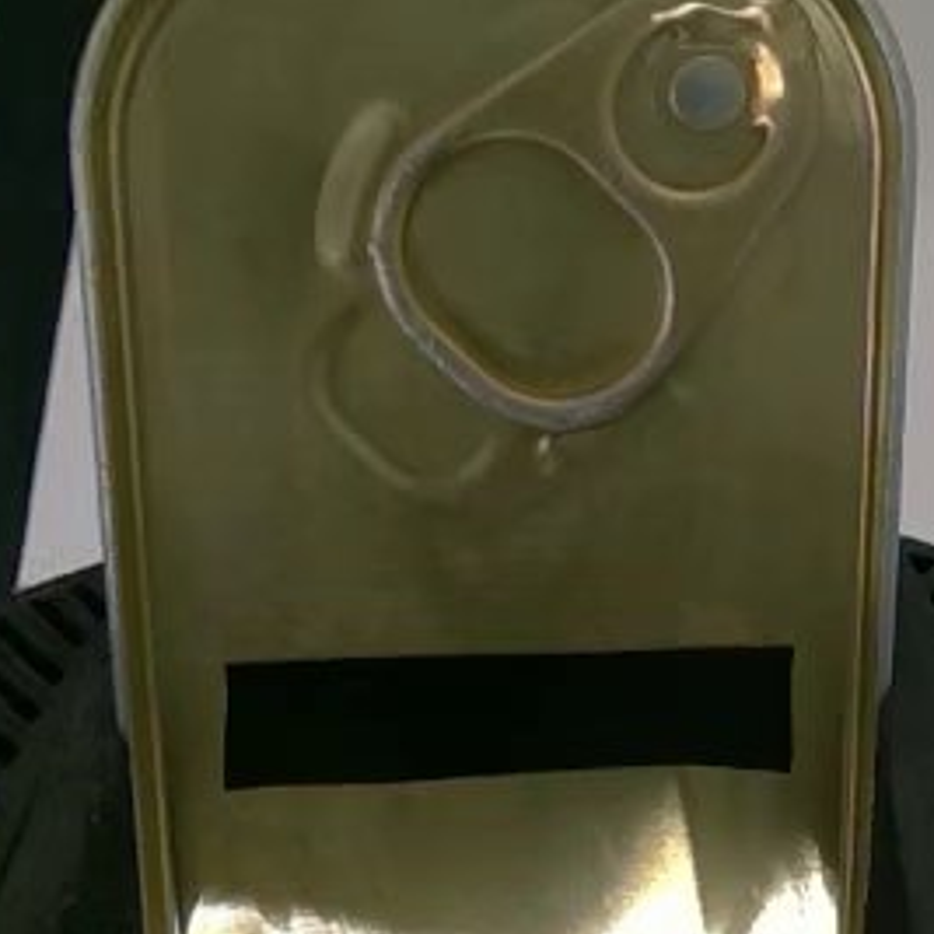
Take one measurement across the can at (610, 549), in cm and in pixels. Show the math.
Actual size ≈ 5.5 cm
Edges: (110, 549), (893, 549)
Apparent size = 893 - 110 = 783 px
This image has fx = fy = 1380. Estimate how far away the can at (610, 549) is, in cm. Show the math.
Distance from the camera = focal length · actual size / apparent size = 1380 · 5.5 / 783 = 9.7 cm
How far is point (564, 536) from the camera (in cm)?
9.6
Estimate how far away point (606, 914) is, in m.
0.100
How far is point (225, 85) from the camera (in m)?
0.090
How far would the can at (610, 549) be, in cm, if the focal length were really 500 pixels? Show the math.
Distance from the camera = focal length · actual size / apparent size = 500 · 5.5 / 783 = 3.5 cm
